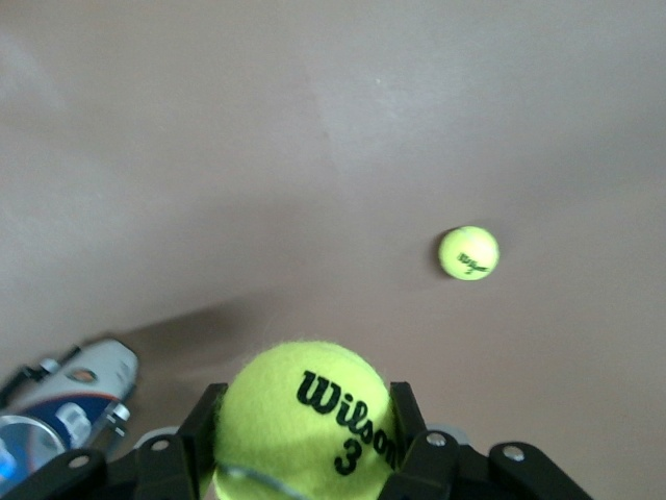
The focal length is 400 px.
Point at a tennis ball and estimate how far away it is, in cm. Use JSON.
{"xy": [304, 418], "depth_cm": 11.6}
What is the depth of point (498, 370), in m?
0.580
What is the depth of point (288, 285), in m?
0.528
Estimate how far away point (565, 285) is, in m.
0.562
